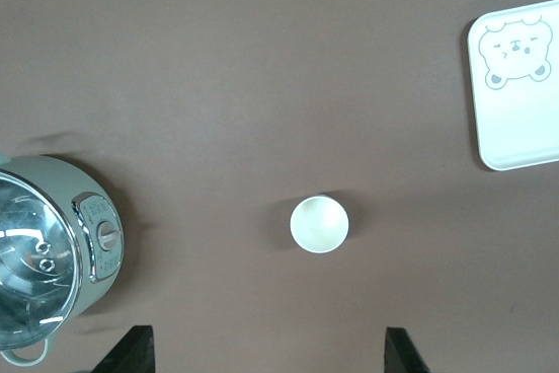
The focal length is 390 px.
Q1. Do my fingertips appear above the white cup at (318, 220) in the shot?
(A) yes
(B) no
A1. (B)

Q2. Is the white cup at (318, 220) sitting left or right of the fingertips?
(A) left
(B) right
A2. (B)

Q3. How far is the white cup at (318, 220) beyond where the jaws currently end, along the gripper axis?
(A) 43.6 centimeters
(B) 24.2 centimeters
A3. (A)

